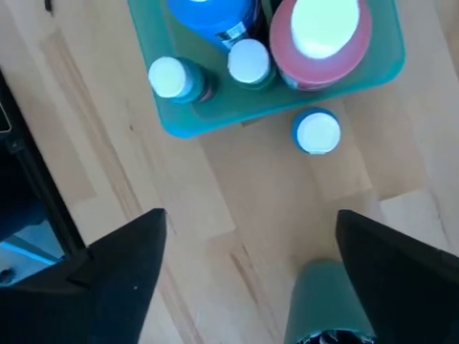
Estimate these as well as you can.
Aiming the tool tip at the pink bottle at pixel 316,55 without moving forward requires 3.2 cm to the right and 5.5 cm up.
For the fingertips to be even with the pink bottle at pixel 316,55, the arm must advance 5.6 cm.
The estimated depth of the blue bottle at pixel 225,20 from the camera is 16.5 cm.
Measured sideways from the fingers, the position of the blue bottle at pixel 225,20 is 1.1 cm to the left.
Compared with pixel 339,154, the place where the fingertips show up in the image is lower.
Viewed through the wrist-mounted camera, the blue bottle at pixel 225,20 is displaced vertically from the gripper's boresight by 7.2 cm up.
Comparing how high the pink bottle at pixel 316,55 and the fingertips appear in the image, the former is higher.
